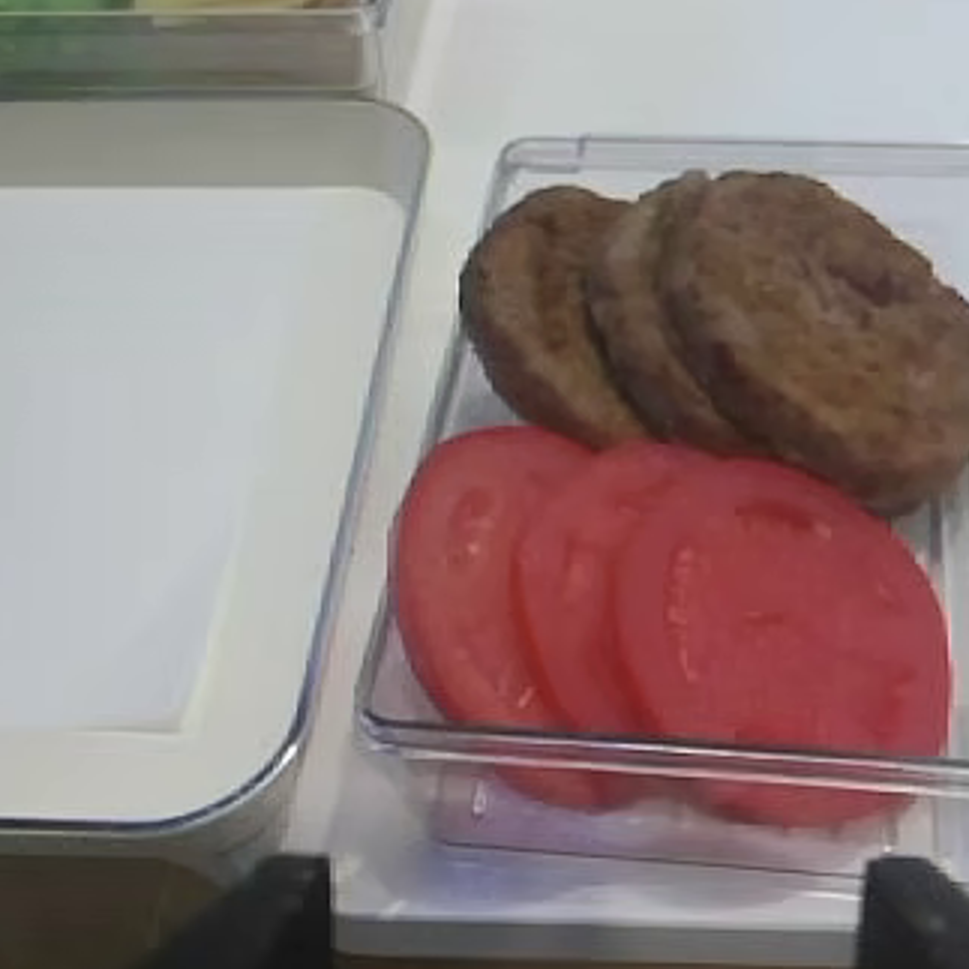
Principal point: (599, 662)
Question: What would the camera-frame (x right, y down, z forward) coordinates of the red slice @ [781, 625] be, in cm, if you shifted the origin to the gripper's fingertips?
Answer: (3.9, -3.3, 18.7)

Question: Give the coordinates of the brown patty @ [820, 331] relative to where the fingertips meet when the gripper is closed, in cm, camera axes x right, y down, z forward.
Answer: (5.2, -10.2, 21.7)

